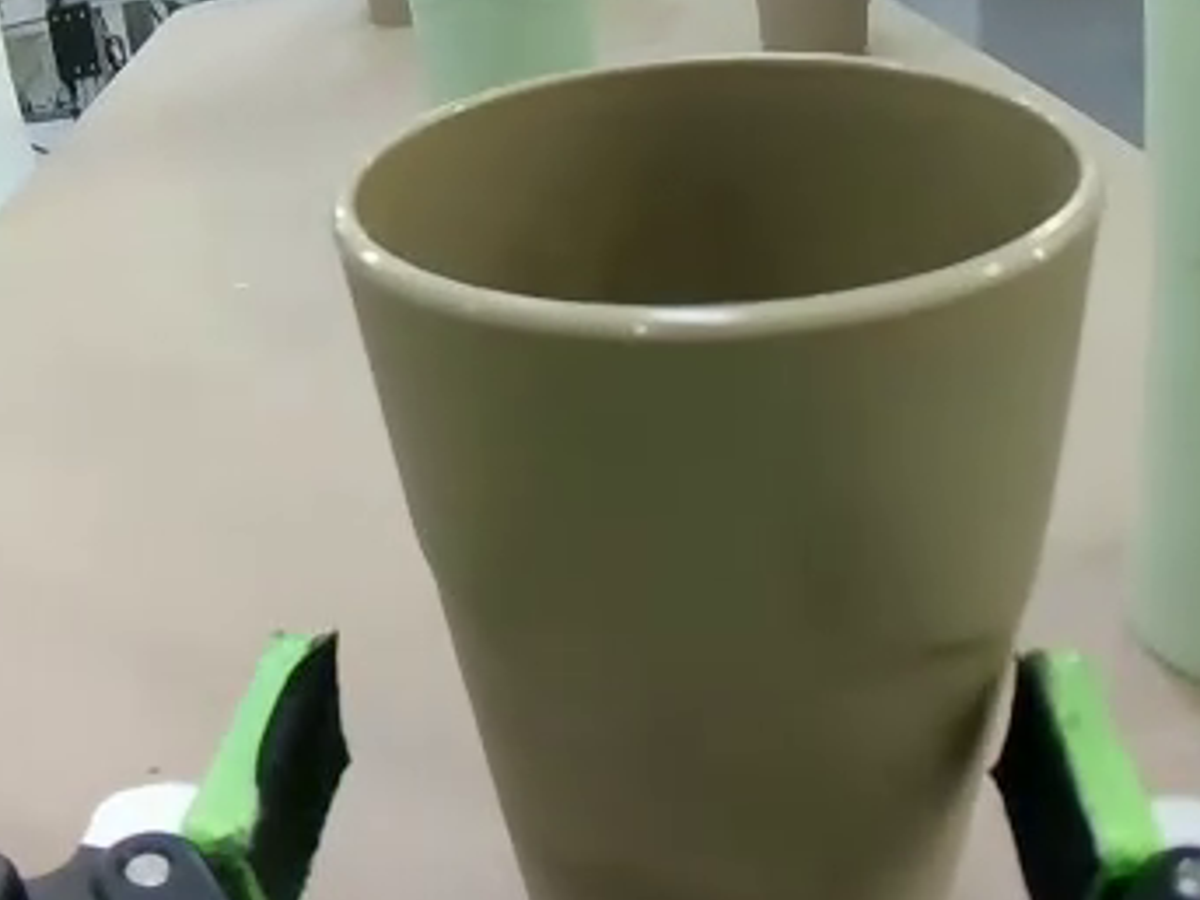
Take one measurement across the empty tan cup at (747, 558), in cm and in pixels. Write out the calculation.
Physical span ≈ 7.0 cm
Edges: (426, 553), (1038, 564)
Apparent span = √((1038 − 426)² + (564 − 553)²) = 612 px
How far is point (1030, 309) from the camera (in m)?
0.114
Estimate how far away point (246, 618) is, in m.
0.319
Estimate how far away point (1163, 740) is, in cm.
24.9
